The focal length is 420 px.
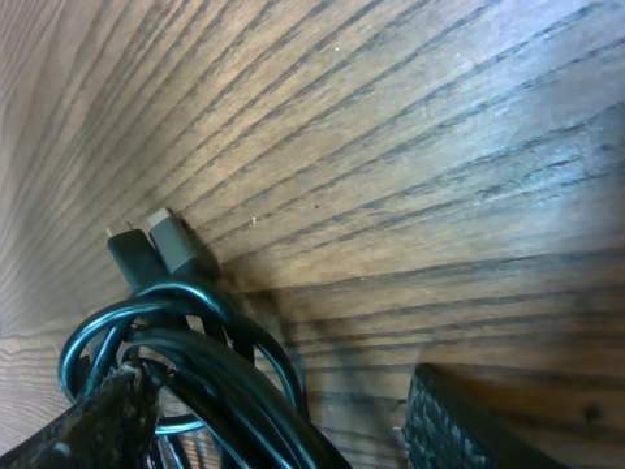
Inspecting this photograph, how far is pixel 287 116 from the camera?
0.344 feet

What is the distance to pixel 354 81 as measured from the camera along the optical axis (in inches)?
3.64

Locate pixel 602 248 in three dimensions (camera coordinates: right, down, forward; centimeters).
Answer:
(4.8, 0.2, 7.2)

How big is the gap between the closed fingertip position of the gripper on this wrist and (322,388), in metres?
0.03

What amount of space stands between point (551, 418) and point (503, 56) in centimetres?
6.8

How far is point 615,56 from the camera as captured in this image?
2.61 inches

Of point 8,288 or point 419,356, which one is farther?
point 8,288

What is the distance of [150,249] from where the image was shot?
13.4cm

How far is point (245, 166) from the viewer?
117mm

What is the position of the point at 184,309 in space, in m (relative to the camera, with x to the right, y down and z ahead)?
(-0.034, 0.020, 0.109)

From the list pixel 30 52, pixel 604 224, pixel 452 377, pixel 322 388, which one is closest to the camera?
pixel 604 224

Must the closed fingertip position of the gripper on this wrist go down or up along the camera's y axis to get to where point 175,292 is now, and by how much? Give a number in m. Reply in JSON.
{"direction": "up", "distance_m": 0.019}

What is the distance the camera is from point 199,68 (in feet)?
0.39

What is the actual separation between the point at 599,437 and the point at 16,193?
27.3cm

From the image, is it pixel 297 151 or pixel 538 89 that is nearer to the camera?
pixel 538 89

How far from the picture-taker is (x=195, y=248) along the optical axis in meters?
0.14

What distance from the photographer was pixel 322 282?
0.11m

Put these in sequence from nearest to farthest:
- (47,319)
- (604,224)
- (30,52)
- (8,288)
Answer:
1. (604,224)
2. (30,52)
3. (47,319)
4. (8,288)

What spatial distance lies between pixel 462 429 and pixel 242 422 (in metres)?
0.05

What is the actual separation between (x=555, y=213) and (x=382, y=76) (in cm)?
4.2

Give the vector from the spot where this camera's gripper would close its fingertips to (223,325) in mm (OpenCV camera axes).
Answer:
(-17, -11, 14)

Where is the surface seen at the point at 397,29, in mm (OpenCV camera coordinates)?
(17, -41, 85)

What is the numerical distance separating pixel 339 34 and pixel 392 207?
0.130ft

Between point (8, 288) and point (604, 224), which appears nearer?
point (604, 224)

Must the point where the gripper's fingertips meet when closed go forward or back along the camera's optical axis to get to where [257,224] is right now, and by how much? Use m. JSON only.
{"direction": "forward", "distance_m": 0.024}

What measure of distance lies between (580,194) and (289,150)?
0.06 m

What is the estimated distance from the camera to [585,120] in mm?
70
